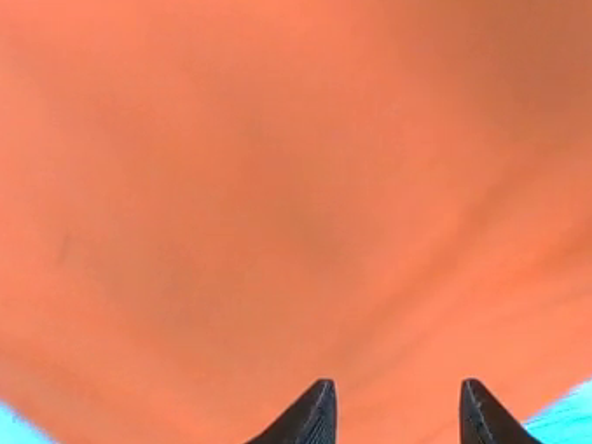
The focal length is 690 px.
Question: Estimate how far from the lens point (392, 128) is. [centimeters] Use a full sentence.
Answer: Point (392, 128) sits 21.7 cm from the camera.

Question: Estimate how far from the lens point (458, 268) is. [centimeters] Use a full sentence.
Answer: Point (458, 268) sits 23.0 cm from the camera.

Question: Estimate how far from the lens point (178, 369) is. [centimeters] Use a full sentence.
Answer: Point (178, 369) sits 27.7 cm from the camera.

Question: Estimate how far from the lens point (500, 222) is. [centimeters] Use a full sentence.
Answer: Point (500, 222) sits 22.0 cm from the camera.

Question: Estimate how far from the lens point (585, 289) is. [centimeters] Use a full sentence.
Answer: Point (585, 289) sits 22.2 cm from the camera.

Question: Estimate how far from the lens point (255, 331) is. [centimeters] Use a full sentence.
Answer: Point (255, 331) sits 26.1 cm from the camera.

